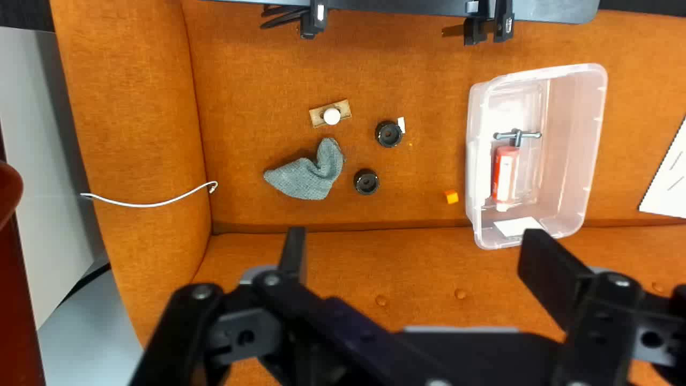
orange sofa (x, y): <252, 96>
